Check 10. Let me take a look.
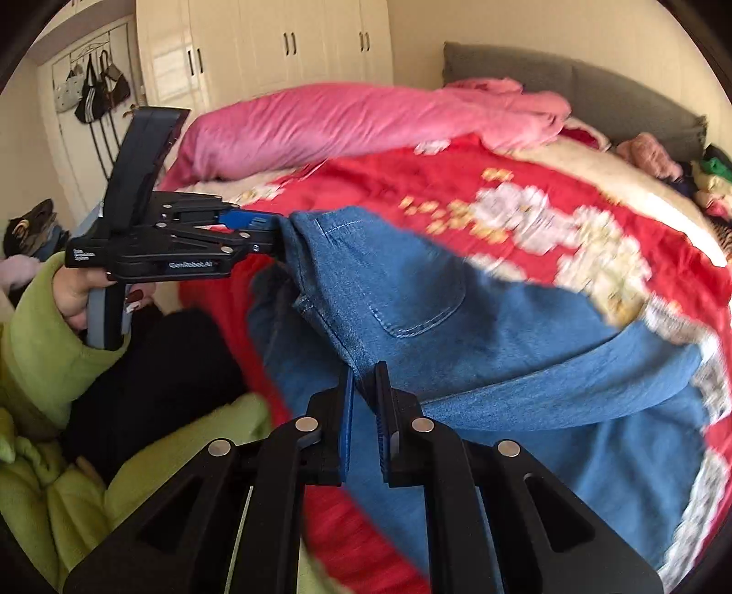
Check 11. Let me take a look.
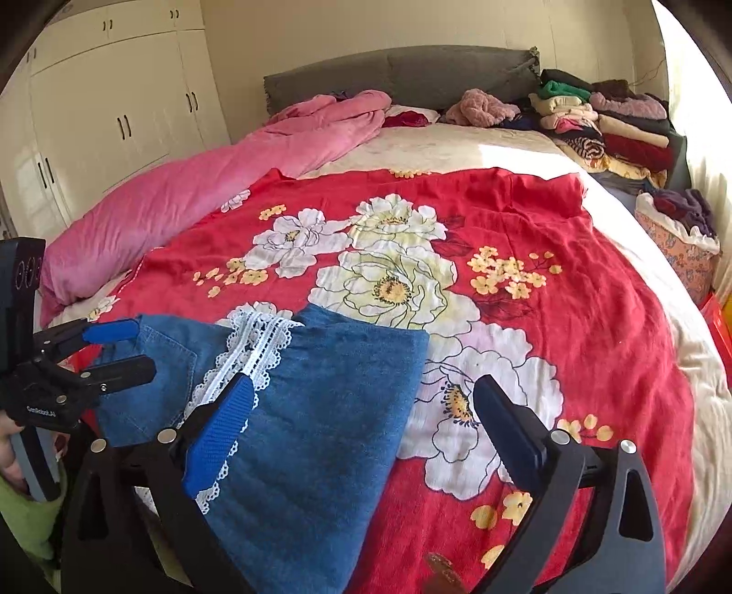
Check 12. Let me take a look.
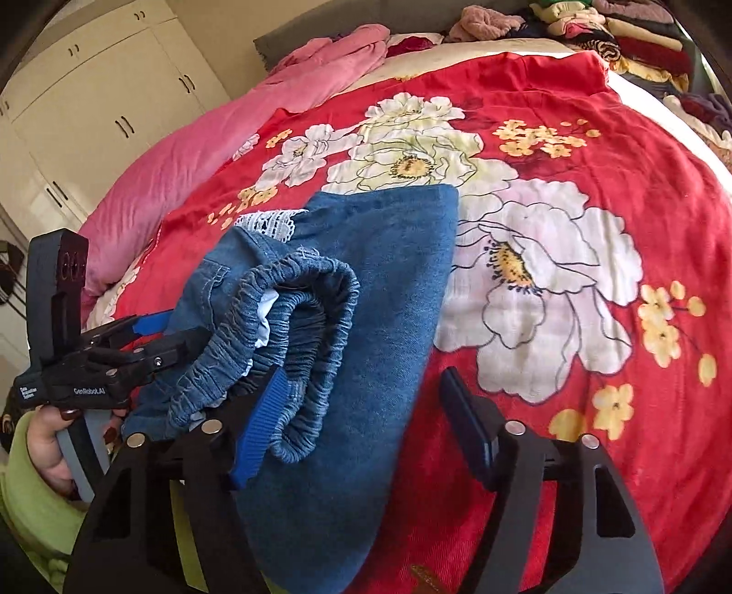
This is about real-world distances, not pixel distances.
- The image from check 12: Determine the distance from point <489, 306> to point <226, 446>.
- about 121 mm
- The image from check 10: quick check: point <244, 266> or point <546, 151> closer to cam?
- point <244, 266>
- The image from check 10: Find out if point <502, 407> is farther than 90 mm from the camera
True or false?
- true
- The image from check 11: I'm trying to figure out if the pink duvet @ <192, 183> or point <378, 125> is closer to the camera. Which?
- the pink duvet @ <192, 183>
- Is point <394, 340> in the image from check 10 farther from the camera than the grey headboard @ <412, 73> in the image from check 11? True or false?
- false
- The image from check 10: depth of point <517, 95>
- about 948 mm
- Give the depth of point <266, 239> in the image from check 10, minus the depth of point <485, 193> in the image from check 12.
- 32 mm
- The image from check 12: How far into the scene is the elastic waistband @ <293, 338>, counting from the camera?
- about 124 mm
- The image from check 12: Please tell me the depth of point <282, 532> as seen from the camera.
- about 93 mm
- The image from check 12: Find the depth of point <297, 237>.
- about 178 mm
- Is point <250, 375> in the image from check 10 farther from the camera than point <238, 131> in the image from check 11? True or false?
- false
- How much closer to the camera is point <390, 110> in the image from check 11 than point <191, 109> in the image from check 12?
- 332 mm
